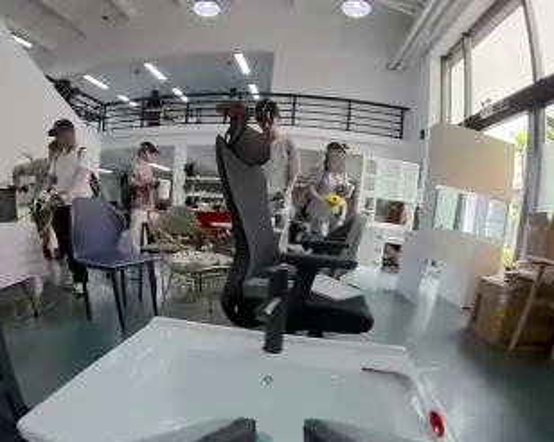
distance camera to the surface at <231, 61>: 20ft
the surface at <509, 417> observed depth: 3ft
camera-to-surface at <38, 320> distance: 5ft
camera depth of the surface at <47, 300>: 6ft
